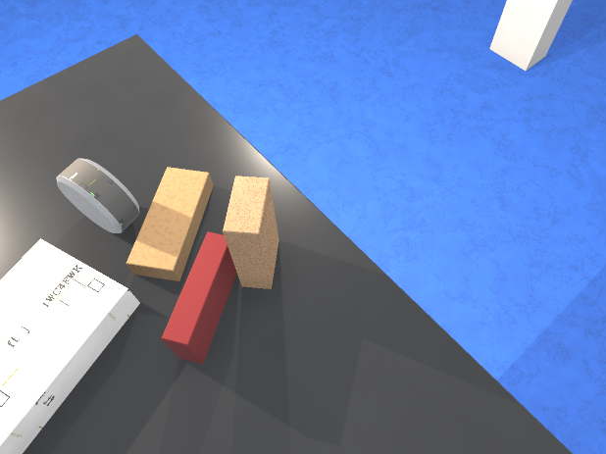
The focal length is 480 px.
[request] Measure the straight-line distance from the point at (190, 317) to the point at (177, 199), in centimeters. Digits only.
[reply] 16
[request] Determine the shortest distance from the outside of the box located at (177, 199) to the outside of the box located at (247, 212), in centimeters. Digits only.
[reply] 6
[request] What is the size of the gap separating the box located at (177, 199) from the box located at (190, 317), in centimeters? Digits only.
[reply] 3
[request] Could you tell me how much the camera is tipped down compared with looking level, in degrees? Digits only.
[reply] 59
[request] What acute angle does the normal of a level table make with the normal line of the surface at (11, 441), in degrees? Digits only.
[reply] 89
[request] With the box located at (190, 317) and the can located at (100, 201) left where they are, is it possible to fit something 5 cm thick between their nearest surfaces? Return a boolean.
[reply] True
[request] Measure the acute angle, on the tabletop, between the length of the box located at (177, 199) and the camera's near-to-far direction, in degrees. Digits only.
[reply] 14
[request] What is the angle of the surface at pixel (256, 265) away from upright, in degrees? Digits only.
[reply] 0
